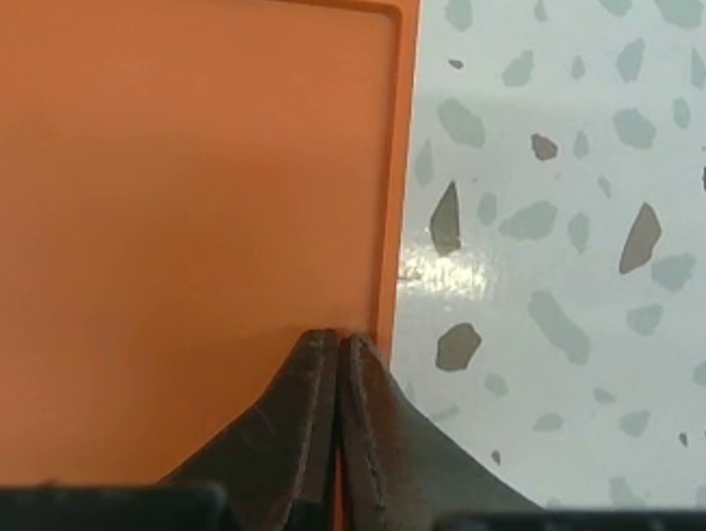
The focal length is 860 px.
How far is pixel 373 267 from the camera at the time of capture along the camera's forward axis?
5.94 inches

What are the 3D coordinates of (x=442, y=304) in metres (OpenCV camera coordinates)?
(0.032, 0.014, 0.306)

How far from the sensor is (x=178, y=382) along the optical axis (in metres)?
0.147

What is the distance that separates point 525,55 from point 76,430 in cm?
22.5

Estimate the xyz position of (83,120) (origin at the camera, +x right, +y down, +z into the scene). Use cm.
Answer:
(-4.6, -2.5, 14.5)

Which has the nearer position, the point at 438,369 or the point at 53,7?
the point at 53,7

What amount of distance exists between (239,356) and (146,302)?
0.019 meters

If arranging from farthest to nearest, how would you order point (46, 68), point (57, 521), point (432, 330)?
1. point (432, 330)
2. point (46, 68)
3. point (57, 521)

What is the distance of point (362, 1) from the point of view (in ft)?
0.489

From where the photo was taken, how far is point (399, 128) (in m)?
0.151

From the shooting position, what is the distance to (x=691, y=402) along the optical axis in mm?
320

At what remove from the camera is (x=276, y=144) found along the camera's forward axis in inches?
5.87

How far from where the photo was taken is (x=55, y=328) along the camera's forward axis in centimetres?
14.4

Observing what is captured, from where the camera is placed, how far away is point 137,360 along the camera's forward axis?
5.75 inches

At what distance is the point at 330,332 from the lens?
14.2 cm

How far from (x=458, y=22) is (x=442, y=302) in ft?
0.332

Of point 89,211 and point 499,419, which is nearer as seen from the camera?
point 89,211

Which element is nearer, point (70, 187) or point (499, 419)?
point (70, 187)

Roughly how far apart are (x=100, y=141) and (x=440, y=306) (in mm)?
181

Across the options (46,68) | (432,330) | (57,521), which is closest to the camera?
(57,521)

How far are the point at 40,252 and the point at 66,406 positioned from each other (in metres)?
0.027

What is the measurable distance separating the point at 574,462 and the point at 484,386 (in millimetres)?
45

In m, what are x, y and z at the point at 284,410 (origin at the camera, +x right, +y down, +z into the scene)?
(-0.008, 0.017, 0.103)
